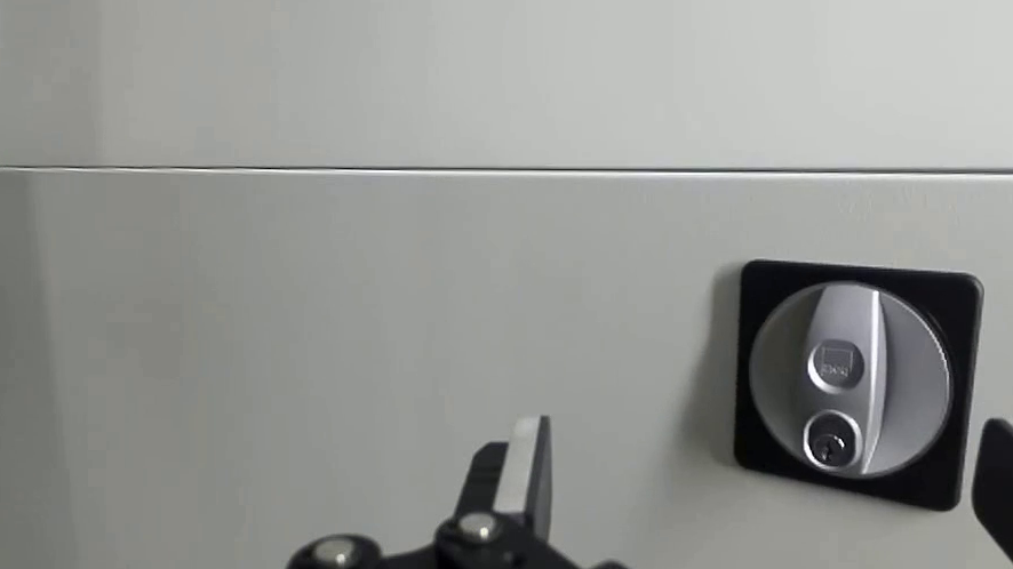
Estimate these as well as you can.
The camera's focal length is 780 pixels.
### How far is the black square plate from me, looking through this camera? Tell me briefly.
It's 0.287 metres away.

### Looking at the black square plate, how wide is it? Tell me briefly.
My estimate is 0.087 metres.

